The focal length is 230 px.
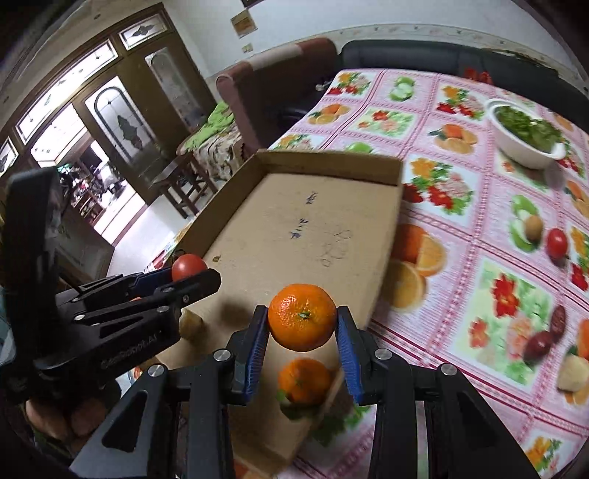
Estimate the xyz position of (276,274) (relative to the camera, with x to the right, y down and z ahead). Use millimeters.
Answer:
(-23, 19, 211)

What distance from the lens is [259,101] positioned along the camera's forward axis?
1085mm

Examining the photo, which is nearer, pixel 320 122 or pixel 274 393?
pixel 274 393

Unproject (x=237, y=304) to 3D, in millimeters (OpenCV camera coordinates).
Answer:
(-59, 47, 204)

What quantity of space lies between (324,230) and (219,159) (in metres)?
1.738

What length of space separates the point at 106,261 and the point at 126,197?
153.2 cm

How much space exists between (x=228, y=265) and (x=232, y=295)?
0.128 ft

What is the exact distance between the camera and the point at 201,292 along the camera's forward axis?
0.477 ft

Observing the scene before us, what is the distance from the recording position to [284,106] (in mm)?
1198

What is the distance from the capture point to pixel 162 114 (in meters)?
2.071

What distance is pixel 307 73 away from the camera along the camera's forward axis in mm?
1159

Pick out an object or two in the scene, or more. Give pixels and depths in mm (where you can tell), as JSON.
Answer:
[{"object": "tangerine", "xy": [301, 320], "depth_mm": 104}, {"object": "small tomato", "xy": [556, 240]}, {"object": "brownish round fruit", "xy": [532, 225]}]

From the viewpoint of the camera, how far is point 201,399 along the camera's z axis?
0.053 metres

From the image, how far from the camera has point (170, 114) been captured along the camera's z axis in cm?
215.5

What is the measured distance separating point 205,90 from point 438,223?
3443mm

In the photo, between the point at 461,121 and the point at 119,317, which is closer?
the point at 119,317

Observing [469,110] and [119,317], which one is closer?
[119,317]

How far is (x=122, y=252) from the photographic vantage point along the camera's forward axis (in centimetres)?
204.5
